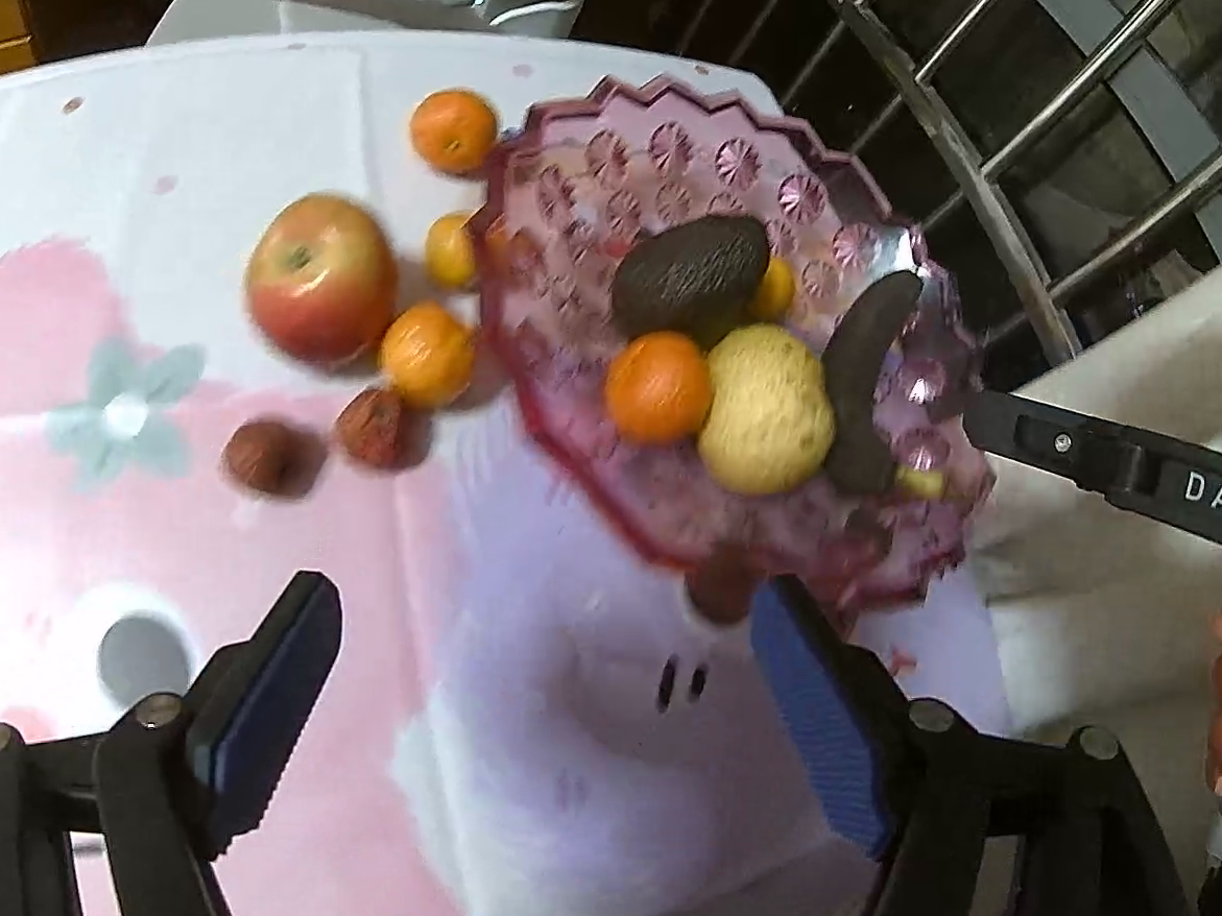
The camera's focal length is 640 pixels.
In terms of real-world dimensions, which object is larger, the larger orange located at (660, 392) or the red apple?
The red apple.

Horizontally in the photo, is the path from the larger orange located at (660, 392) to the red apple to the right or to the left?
Left.

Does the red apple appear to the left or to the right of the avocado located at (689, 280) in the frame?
Left.

